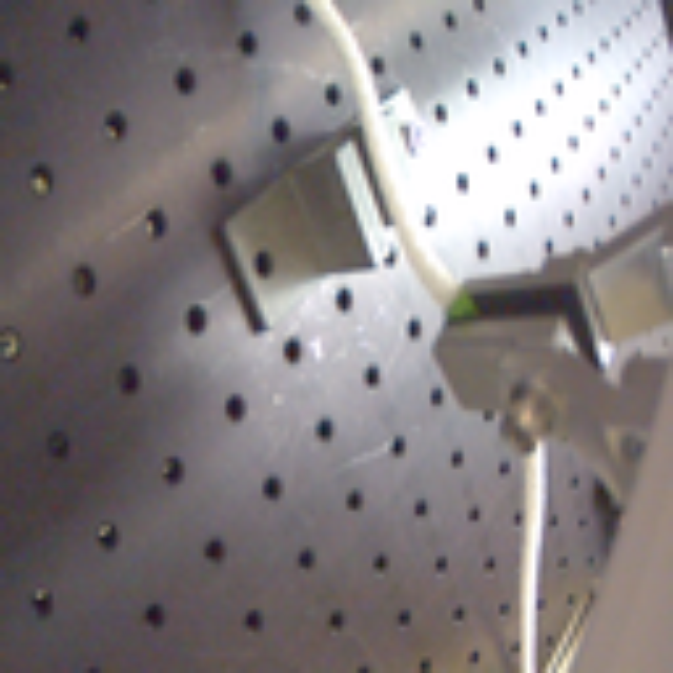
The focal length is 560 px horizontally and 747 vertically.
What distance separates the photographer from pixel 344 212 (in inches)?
6.59

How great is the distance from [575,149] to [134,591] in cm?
28.2

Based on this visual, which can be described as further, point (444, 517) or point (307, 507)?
point (444, 517)

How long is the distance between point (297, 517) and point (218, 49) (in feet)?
0.397

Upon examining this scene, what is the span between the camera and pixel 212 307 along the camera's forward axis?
16.8cm

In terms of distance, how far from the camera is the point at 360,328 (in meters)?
0.202

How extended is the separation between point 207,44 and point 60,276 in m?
0.071

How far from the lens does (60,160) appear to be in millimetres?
138

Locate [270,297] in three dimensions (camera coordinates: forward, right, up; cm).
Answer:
(17.5, -2.3, 1.0)

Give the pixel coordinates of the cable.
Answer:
(396, 197)

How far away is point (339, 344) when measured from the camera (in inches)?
7.74

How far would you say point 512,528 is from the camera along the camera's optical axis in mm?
263

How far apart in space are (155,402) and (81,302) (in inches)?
1.23

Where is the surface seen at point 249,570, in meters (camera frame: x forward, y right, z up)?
(0.177, -0.031, -0.058)

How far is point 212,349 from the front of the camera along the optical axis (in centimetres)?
16.8

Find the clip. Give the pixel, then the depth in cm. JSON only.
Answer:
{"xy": [302, 218], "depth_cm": 18.2}

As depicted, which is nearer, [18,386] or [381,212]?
[18,386]

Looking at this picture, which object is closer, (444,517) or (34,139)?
(34,139)

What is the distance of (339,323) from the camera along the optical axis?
0.644ft
